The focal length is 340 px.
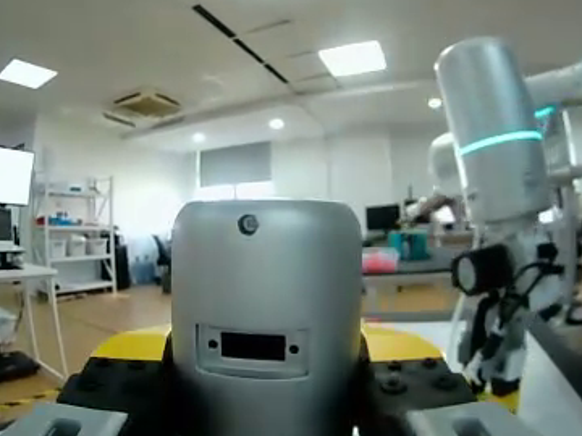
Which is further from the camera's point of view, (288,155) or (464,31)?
(288,155)

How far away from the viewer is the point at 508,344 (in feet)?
0.83

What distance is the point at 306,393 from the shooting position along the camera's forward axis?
7.3cm

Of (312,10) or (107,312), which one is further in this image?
(107,312)

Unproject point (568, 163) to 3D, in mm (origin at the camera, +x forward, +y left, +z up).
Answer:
(1548, -1680, 266)

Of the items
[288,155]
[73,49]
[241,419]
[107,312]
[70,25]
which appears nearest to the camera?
[241,419]

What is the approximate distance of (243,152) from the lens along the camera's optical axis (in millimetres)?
5741

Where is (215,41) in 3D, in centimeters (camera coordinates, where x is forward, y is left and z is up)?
(273.1, 66.9, 158.2)

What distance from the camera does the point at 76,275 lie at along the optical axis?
167.49 inches

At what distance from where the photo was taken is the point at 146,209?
5.51 m

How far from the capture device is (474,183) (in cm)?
29.9

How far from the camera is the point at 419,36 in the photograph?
8.968ft

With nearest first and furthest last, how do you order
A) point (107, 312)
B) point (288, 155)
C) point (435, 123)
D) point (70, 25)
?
point (70, 25) → point (107, 312) → point (435, 123) → point (288, 155)

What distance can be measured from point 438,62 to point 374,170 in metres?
5.07

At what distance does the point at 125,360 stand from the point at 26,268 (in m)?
2.15

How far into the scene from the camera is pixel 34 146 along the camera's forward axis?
146.53 inches

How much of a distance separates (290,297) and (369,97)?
4.41 m

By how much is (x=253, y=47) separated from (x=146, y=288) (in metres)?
4.02

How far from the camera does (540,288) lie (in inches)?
10.13

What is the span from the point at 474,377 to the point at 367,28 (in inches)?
118.97

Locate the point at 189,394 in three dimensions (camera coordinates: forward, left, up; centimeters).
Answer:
(7.6, 2.5, -4.6)

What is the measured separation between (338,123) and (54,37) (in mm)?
4064

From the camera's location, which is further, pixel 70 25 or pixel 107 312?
pixel 107 312
